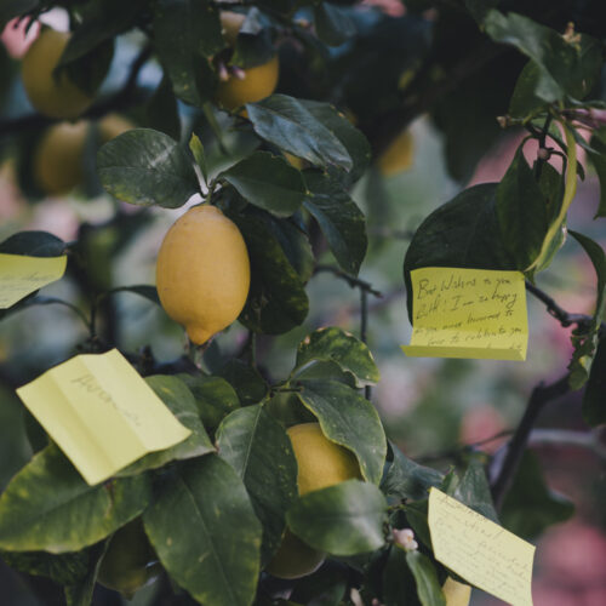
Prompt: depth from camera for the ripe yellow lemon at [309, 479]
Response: The camera sees the ripe yellow lemon at [309, 479] at a depth of 689 millimetres.

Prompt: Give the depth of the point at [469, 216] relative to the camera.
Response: The range from the camera to the point at [469, 216] is 764 millimetres.

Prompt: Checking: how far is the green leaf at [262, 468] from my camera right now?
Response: From the lens, the green leaf at [262, 468] is about 667 millimetres away.

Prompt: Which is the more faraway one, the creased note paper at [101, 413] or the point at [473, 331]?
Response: Of the creased note paper at [101, 413] and the point at [473, 331], the camera is farther from the point at [473, 331].

